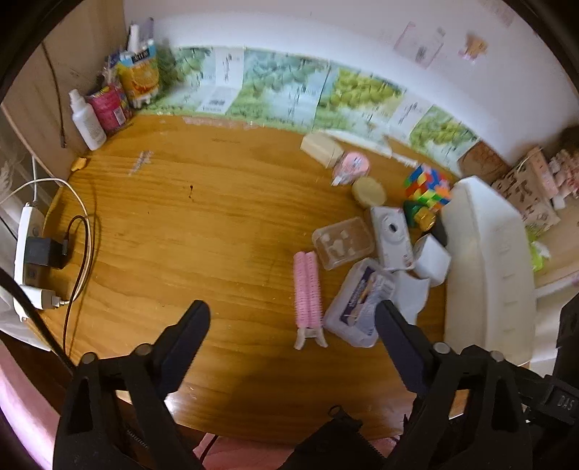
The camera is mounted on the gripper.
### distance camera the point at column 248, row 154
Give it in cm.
30.7 centimeters

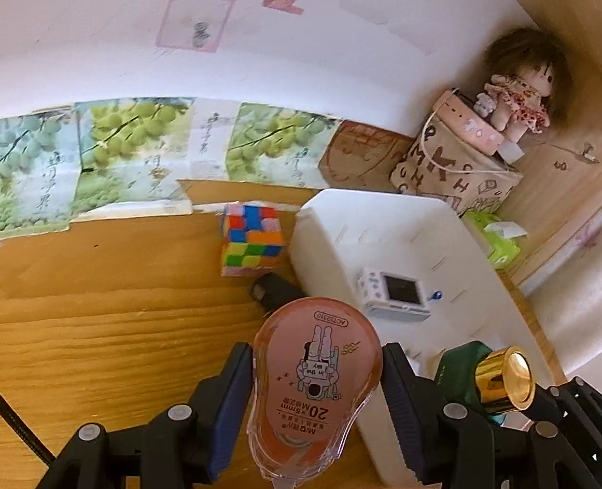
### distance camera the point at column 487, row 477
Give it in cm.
4.4 centimeters

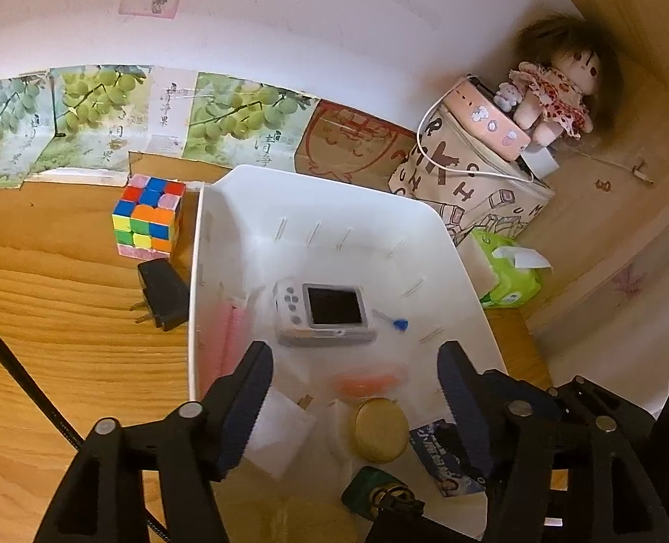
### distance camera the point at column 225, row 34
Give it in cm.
26.0 centimeters

